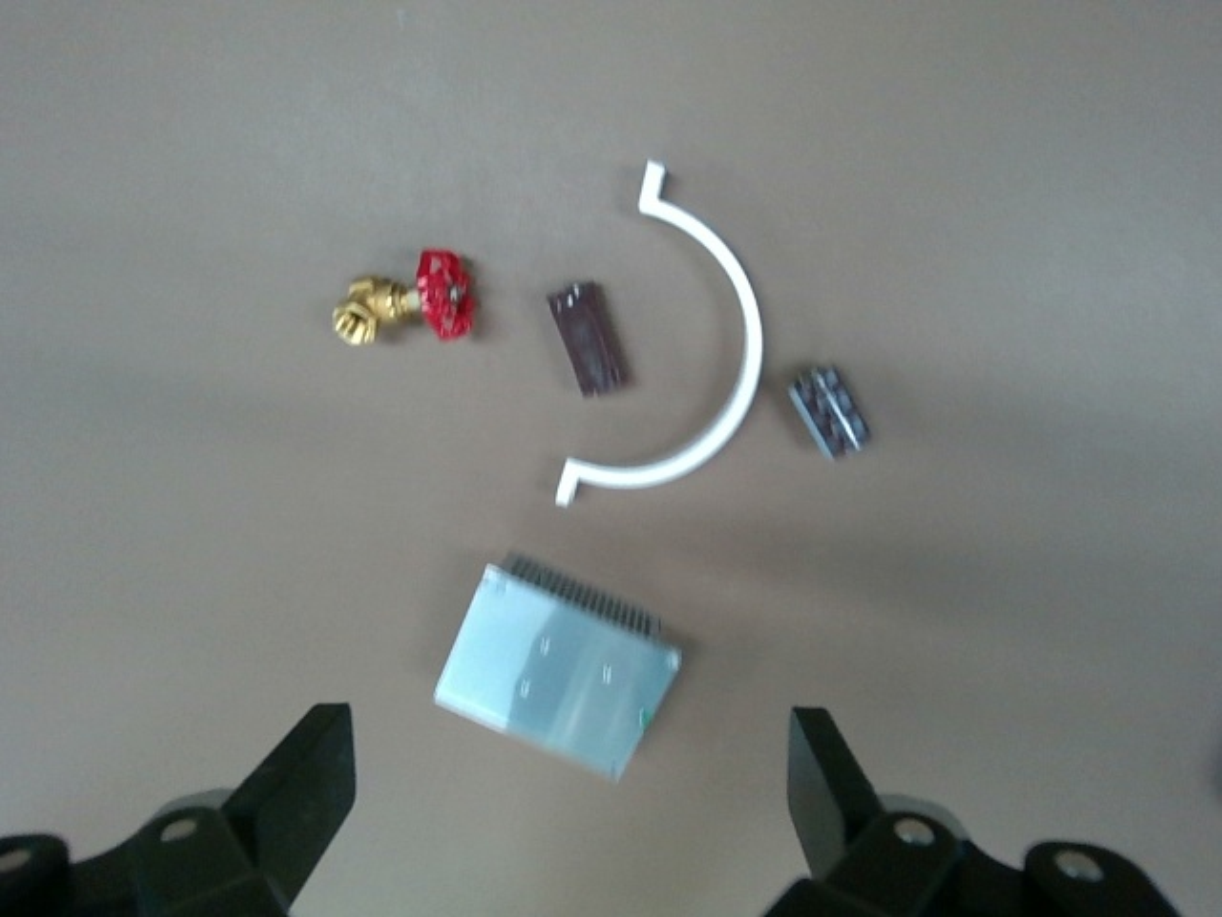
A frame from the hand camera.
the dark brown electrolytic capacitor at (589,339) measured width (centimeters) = 3.0
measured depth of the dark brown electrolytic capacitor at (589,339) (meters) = 0.429
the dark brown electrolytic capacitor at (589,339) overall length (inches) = 2.6
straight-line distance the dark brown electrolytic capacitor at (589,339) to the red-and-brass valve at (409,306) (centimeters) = 10.3
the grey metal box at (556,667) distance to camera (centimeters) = 45.6
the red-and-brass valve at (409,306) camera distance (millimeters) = 417
